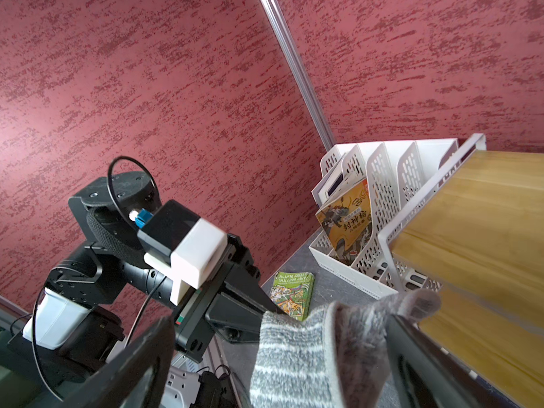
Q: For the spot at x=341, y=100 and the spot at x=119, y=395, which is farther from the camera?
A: the spot at x=341, y=100
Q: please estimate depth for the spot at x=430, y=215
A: 28.2 centimetres
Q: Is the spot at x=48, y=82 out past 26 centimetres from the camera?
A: yes
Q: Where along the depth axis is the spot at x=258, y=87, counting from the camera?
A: 73.7 centimetres
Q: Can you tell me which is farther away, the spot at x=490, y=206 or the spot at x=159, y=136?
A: the spot at x=159, y=136
